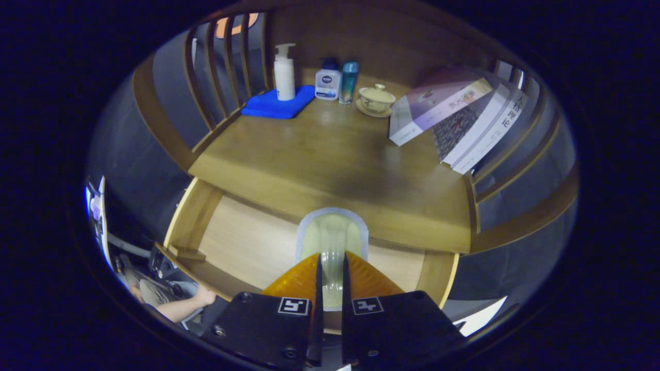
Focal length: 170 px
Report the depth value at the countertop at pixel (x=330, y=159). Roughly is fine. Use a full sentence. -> The range from the camera to the countertop at pixel (x=330, y=159) is 26 centimetres.
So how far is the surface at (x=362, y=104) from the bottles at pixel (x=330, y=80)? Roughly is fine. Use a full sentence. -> Between the surface at (x=362, y=104) and the bottles at pixel (x=330, y=80), the distance is 10 centimetres.
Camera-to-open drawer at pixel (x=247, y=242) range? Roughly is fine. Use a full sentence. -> The depth at the open drawer at pixel (x=247, y=242) is 28 centimetres.
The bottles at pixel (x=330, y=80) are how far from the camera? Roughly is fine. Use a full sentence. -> The bottles at pixel (x=330, y=80) sit 30 centimetres from the camera.
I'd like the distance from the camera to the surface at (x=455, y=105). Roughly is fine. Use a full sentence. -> The surface at (x=455, y=105) sits 17 centimetres from the camera.
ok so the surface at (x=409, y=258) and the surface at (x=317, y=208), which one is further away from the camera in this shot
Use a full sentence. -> Of the surface at (x=409, y=258) and the surface at (x=317, y=208), the camera is farther from the surface at (x=409, y=258).
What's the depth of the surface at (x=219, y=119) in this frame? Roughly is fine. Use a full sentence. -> The estimated depth of the surface at (x=219, y=119) from the camera is 26 centimetres.
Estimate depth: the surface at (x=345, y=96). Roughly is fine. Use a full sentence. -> Along the camera's viewing axis, the surface at (x=345, y=96) is 35 centimetres out.
